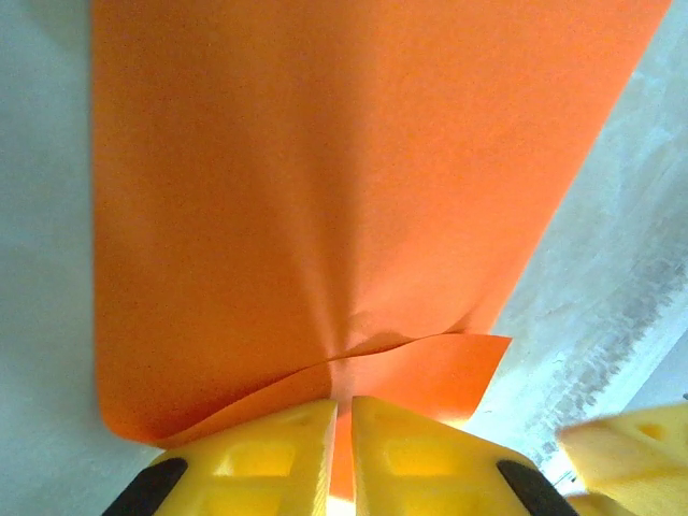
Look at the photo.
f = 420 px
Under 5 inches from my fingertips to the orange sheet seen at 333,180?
yes
